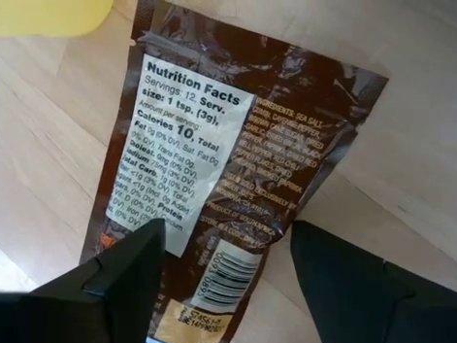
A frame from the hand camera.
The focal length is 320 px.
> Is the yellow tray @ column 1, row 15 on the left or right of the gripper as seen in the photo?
left
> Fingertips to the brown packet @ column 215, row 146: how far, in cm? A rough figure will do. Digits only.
3
